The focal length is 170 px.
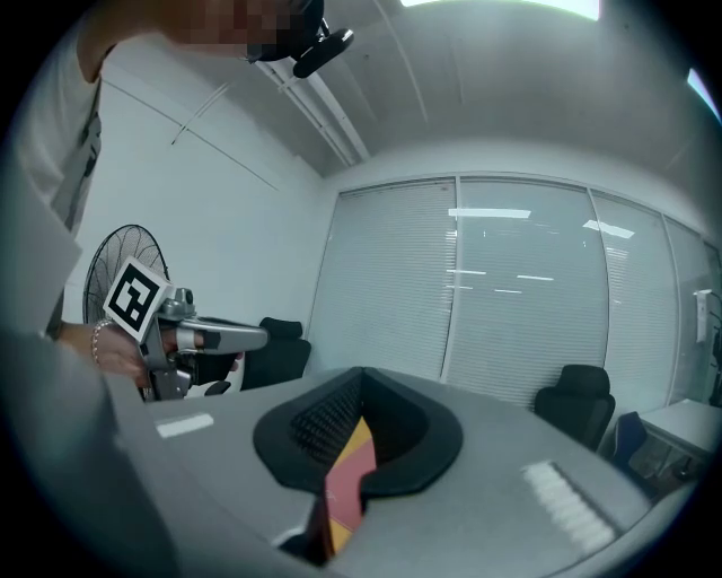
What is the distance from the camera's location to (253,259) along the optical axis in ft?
3.940

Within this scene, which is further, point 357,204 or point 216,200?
point 357,204

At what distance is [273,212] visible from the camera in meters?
1.328

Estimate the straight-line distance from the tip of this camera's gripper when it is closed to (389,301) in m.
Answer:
1.069

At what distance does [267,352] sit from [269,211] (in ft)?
3.782

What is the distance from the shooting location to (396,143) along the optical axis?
138.5 cm

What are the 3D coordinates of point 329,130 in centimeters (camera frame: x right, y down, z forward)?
(-30.5, -148.7, 127.2)

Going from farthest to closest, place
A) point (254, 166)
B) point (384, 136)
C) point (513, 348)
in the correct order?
point (384, 136) > point (254, 166) > point (513, 348)

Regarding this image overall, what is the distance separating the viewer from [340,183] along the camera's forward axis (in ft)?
5.224

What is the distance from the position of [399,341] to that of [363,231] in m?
0.886

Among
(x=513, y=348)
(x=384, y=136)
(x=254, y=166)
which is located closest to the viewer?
(x=513, y=348)

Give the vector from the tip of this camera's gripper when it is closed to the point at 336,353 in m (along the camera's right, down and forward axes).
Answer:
(-0.189, 0.469, 1.153)

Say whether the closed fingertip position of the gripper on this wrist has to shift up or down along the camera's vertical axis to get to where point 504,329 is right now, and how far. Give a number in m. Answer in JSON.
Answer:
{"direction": "down", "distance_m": 0.196}

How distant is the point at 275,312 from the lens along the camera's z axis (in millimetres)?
1364

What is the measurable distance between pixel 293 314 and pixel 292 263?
473mm

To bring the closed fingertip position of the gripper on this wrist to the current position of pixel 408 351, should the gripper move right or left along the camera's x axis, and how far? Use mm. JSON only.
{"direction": "right", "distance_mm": 309}

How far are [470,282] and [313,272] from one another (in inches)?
49.05

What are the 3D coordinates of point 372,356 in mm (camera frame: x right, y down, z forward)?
(75, 485, 1135)

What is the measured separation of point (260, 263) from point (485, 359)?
5.636 ft

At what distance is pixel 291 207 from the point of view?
1.472m

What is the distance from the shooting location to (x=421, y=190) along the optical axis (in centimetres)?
119.7

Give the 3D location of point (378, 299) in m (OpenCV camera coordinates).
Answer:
(0.116, 0.094, 1.195)

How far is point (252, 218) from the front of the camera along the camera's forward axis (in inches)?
46.21

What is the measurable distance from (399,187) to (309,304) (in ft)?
4.110

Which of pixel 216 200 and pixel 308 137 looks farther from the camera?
pixel 308 137

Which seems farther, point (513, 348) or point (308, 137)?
point (308, 137)

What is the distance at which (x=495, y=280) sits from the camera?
2.880ft
